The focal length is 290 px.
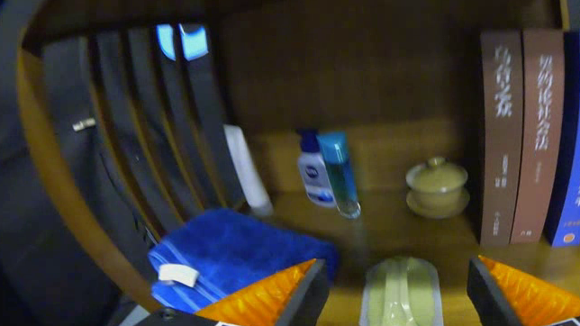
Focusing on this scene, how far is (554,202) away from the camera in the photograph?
213 millimetres

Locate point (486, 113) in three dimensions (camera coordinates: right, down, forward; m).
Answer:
(0.164, -0.048, 0.206)

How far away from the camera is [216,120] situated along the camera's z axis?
1.584 feet

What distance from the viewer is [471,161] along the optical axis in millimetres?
380

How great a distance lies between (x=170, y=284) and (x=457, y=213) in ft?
1.230

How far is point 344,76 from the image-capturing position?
0.406 m

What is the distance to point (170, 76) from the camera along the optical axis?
386 millimetres

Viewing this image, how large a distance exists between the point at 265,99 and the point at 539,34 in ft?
1.320

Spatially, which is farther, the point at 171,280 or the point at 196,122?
the point at 196,122

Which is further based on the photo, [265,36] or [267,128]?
[267,128]

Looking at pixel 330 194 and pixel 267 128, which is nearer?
pixel 330 194

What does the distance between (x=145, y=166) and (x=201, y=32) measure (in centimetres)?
25.3

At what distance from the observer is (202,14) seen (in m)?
0.389

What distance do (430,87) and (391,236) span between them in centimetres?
24.0

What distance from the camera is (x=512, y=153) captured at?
209 mm

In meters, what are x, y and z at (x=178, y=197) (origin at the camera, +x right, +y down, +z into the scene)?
(-0.161, 0.055, 0.394)

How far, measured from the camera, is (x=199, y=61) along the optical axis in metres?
0.445
